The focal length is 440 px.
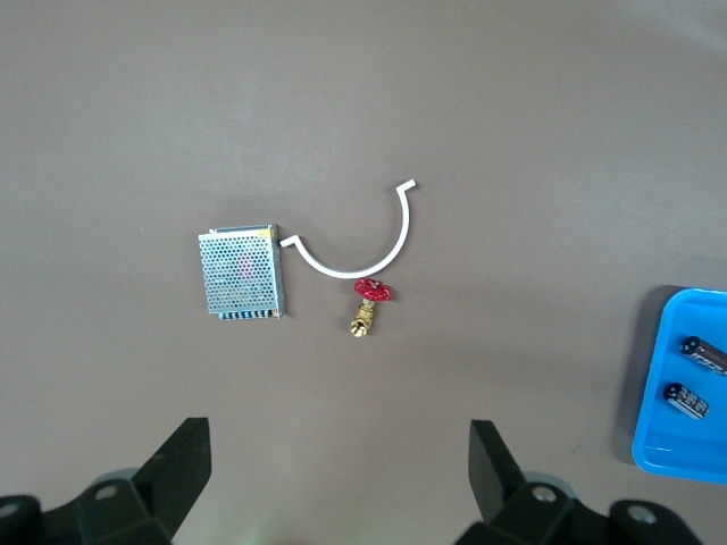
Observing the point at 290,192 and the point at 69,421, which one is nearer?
the point at 290,192

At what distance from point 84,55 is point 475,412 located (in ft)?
2.442

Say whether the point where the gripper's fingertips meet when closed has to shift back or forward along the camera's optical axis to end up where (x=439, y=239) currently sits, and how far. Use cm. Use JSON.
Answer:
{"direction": "forward", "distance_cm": 44.3}

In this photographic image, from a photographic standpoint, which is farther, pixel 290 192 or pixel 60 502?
pixel 60 502

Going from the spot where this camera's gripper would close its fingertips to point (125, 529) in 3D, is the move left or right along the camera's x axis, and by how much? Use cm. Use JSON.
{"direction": "left", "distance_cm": 3.7}

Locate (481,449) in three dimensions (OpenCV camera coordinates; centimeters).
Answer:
(3.5, 5.3, 13.4)

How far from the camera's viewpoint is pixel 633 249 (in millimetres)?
593

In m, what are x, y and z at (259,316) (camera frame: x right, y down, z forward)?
(-0.150, 0.054, 0.614)

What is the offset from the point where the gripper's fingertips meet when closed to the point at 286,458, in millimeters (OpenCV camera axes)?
(-112, 214, 505)

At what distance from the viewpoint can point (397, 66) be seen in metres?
0.579

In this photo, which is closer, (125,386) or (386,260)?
(386,260)

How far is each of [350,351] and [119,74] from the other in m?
0.502

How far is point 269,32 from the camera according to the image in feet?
1.909

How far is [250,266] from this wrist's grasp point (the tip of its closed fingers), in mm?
462

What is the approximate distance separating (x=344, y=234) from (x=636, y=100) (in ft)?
1.378

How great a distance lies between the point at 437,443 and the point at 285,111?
1.709ft

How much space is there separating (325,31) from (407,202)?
250mm

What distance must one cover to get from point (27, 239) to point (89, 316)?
0.142m

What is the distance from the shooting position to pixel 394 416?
0.649 metres

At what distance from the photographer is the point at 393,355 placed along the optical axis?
635 mm

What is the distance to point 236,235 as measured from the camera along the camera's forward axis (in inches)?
23.13

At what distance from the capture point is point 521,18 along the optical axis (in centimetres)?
56.1

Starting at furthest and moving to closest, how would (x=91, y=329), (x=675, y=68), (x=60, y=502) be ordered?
(x=60, y=502) → (x=91, y=329) → (x=675, y=68)

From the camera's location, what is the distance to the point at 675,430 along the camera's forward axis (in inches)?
24.57

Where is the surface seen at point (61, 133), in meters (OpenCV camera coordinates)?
(-0.432, -0.204, 0.618)

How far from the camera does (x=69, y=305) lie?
65.5 centimetres

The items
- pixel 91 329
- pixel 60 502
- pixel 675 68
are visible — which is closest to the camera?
pixel 675 68
